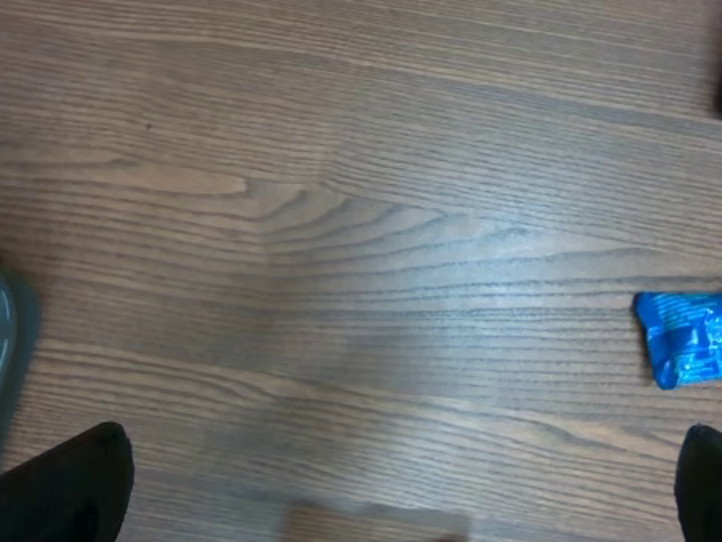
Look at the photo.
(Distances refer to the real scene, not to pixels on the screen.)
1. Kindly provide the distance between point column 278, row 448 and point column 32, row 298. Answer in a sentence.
The distance separating point column 278, row 448 and point column 32, row 298 is roughly 7.3 inches.
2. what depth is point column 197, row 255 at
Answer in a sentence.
The estimated depth of point column 197, row 255 from the camera is 13.6 inches.
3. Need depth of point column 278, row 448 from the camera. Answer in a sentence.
In this image, the depth of point column 278, row 448 is roughly 13.3 inches.
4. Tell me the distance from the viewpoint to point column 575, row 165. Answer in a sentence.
From the viewpoint of this photo, point column 575, row 165 is 13.5 inches away.
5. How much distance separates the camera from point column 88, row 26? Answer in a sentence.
Relative to the camera, point column 88, row 26 sits at a depth of 14.1 inches.
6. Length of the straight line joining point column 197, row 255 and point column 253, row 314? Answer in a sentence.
Measured point to point, point column 197, row 255 and point column 253, row 314 are 2.1 inches apart.
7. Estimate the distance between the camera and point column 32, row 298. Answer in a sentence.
Point column 32, row 298 is at a depth of 13.7 inches.
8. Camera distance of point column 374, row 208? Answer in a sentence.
Point column 374, row 208 sits 13.6 inches from the camera.
